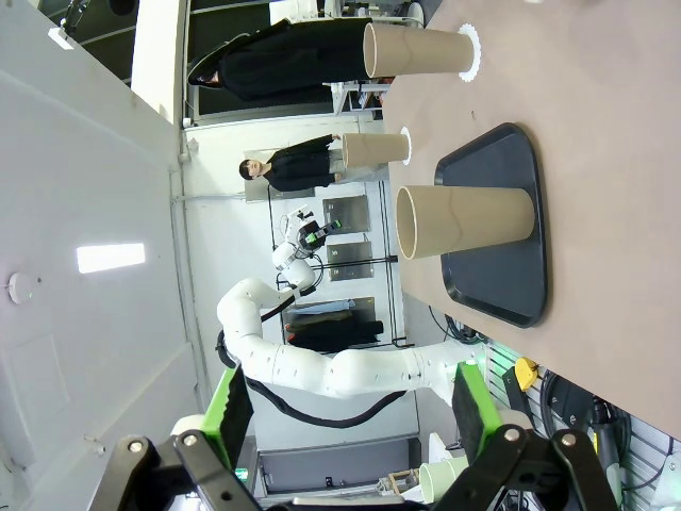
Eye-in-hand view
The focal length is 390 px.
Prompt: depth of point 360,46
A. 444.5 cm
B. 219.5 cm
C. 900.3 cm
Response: B.

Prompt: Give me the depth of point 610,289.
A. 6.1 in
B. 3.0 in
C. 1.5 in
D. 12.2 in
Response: D.

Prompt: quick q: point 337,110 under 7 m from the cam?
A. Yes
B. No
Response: A.

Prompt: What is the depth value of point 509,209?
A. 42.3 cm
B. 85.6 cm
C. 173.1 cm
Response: A.

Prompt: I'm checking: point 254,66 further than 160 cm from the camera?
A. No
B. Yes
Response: B.

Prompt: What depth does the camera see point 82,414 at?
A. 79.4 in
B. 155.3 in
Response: A.

